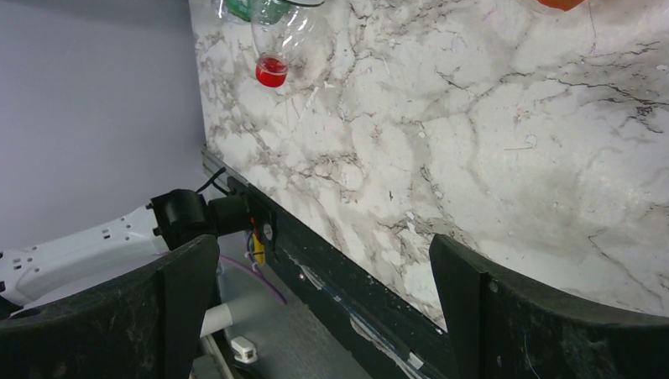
> Would you say pixel (595, 319) sits under 4 centimetres away from the camera?
nope
> Are the camera and pixel (368, 373) separated by more than 50 centimetres?
nope
> How far off is pixel (122, 60) from whoever took this picture? Tell me briefly.
70.0 centimetres from the camera.
> Depth-wise, pixel (393, 34) or pixel (316, 348): which comes first? Tell me briefly.
Pixel (393, 34) is the nearer one.
